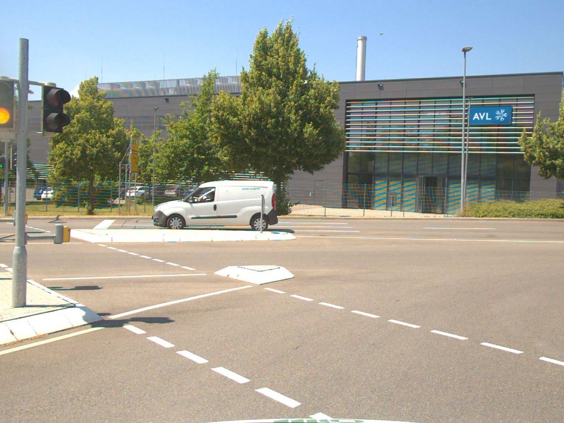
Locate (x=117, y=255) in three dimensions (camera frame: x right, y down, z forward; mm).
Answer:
(-4114, 1038, 14255)

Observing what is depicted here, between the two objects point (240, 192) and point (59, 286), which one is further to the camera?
point (240, 192)

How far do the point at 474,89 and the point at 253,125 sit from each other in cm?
2794

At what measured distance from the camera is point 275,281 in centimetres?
1067

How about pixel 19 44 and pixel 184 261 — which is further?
pixel 184 261

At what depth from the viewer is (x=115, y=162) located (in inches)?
1365

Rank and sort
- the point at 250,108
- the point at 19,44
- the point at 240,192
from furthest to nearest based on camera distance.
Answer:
the point at 250,108
the point at 240,192
the point at 19,44

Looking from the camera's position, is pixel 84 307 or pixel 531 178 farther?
pixel 531 178

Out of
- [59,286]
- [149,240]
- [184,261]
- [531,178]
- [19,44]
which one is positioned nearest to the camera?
[19,44]

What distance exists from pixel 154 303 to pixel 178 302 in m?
0.36

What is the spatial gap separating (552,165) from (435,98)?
79.1 ft

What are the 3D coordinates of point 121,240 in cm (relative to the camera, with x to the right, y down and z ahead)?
(-477, 81, 1698)

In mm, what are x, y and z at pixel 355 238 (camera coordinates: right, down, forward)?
(2568, 908, 19855)

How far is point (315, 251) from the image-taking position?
631 inches

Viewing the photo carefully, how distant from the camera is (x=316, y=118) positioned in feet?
96.8

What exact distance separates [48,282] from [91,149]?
22.6 meters

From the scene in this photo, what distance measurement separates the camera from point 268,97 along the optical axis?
29.0m

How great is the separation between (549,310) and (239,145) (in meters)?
22.3

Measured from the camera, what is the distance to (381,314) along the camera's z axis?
8.16 m

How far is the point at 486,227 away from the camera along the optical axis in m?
24.1

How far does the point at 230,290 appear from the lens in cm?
969

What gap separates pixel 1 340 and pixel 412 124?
4938 centimetres

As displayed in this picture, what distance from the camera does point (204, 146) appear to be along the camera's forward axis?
1555 inches
